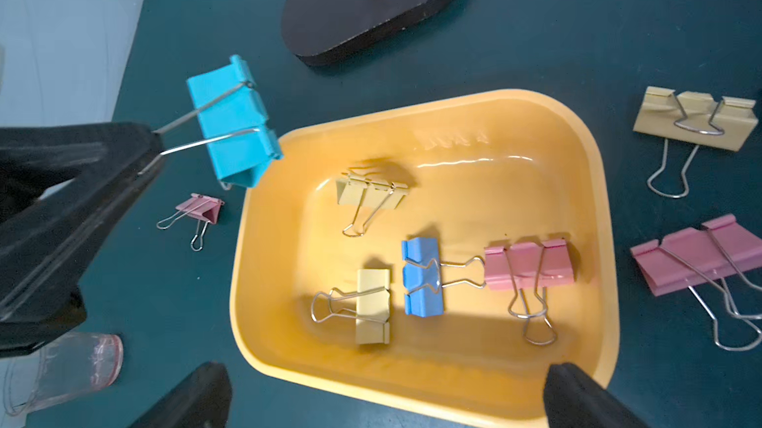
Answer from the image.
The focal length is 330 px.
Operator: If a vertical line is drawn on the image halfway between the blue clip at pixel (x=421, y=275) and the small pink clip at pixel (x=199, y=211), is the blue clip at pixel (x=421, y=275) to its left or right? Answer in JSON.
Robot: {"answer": "right"}
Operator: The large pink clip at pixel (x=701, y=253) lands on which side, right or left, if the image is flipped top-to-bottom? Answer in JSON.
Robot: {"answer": "right"}
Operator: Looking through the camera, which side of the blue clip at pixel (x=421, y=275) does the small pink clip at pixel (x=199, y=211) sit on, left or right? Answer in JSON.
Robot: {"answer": "left"}
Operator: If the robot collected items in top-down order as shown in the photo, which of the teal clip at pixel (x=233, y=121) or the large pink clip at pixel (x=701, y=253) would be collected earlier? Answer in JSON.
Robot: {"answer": "the teal clip"}
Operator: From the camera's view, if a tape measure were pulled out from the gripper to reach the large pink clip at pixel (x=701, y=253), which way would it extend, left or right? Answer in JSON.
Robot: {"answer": "right"}
